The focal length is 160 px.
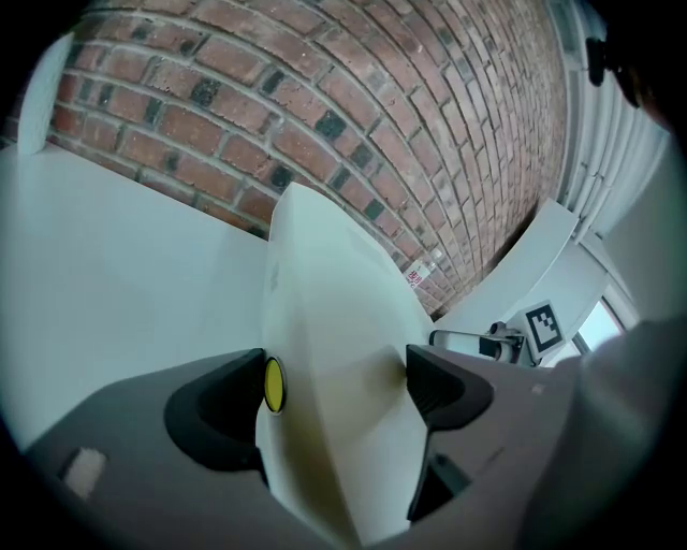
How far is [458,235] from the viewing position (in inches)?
20.66

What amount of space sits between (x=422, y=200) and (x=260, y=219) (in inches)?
14.81

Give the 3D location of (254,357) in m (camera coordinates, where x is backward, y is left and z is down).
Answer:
(-0.095, 0.058, 0.058)

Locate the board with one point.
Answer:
(322, 356)

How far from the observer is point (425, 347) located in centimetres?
10.4

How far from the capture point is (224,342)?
15.2 centimetres

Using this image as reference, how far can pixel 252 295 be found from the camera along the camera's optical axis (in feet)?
0.69

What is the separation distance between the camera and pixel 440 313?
43.12 inches

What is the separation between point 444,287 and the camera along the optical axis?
79.5 cm

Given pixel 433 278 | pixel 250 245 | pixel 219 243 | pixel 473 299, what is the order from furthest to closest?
pixel 473 299 → pixel 433 278 → pixel 250 245 → pixel 219 243

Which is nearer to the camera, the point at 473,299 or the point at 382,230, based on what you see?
the point at 382,230

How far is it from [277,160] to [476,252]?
3.007 feet

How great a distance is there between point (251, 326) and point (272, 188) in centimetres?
21.9

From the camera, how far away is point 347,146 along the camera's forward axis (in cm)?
23.8

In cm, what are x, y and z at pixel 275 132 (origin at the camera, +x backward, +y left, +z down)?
(-19.0, 9.9, -21.1)

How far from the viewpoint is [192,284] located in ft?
0.49

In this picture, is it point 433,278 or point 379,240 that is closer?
point 379,240

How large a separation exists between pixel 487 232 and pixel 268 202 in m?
0.89
